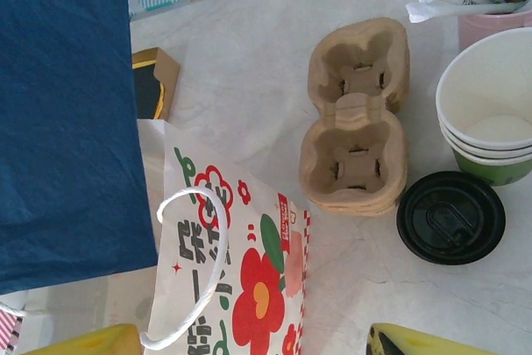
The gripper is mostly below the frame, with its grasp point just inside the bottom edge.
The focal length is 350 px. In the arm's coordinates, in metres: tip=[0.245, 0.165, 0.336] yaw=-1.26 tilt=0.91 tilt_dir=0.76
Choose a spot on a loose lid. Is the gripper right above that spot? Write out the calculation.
Loose lid: pixel (450, 216)
Going straight down, the gripper lands at: (404, 332)
Gap right in the picture ≈ 0.062 m
Gap up in the picture ≈ 0.108 m
Picture right, in the arm's axes = (cos(yaw), sin(yaw)) = (cos(-1.26), sin(-1.26)) = (0.306, -0.952)
Picture up, in the arm's axes = (-sin(yaw), cos(yaw)) = (0.952, 0.306)
Move = gap right × picture right + gap up × picture up = 0.062 × (0.306, -0.952) + 0.108 × (0.952, 0.306) = (0.122, -0.026) m
New position = tip + move = (0.245, 0.165) + (0.122, -0.026) = (0.367, 0.139) m
Length of the move = √(0.122² + (-0.026)²) = 0.125 m
Lined up (within 0.02 m)? 0.125 ≥ 0.02, so no
